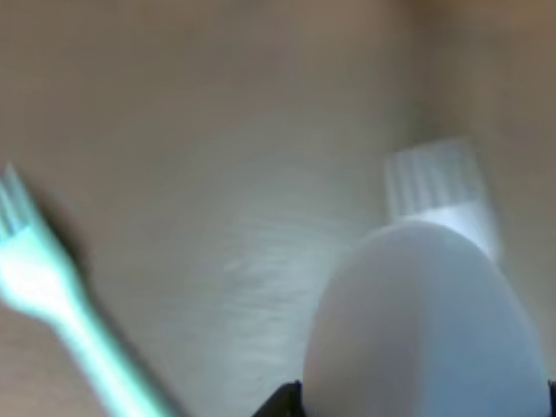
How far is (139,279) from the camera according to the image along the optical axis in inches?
10.69

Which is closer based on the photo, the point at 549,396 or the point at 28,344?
the point at 549,396

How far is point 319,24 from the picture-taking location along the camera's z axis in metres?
0.24

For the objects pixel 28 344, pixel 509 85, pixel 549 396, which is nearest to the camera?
pixel 549 396

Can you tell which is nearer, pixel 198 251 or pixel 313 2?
pixel 313 2

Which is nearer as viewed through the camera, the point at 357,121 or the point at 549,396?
the point at 549,396

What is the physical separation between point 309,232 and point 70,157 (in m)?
0.09

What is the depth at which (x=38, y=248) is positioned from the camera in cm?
26.6

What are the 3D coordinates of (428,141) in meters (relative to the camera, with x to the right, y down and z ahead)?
(0.057, -0.026, 0.239)

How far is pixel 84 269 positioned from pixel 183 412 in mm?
71

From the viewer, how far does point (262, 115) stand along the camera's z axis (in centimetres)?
24.8

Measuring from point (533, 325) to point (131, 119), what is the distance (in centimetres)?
17.6

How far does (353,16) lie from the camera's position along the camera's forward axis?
23.3 centimetres

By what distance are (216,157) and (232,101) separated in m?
0.02

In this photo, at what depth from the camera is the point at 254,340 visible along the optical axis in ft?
0.89

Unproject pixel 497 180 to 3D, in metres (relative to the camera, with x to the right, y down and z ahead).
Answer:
(0.084, -0.011, 0.238)

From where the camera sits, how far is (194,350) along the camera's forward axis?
0.28m

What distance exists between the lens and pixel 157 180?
10.26 inches

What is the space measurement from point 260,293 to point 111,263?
0.193 ft

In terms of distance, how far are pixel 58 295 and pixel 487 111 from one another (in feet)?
0.59

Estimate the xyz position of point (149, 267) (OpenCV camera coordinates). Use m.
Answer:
(-0.048, 0.023, 0.270)

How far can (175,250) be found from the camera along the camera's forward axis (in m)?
0.27

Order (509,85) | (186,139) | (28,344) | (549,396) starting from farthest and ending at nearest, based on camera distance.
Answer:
(28,344), (186,139), (509,85), (549,396)
